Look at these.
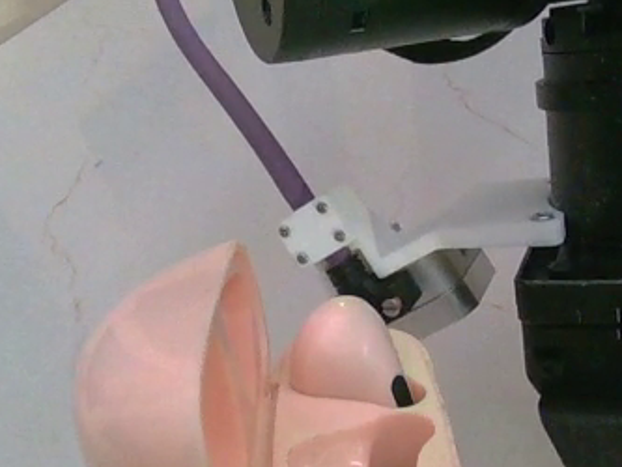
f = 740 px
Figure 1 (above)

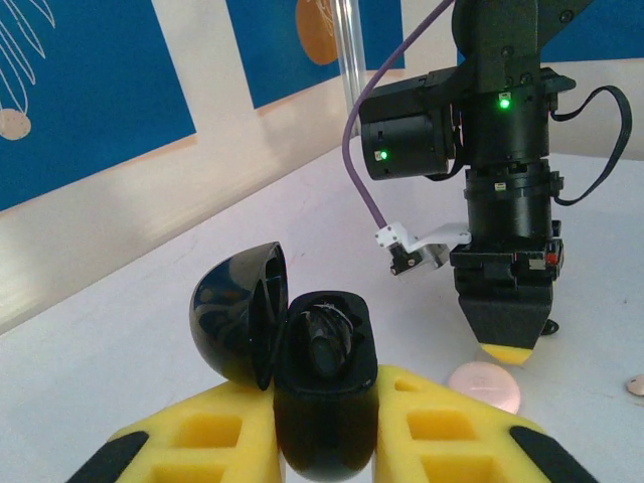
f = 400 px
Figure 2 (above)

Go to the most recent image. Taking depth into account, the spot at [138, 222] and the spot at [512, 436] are 25in apart.
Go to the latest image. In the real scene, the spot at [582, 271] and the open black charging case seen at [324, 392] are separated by 16in, point to point.
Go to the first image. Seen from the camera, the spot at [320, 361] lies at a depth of 3in.
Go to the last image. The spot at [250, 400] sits 3in from the camera.
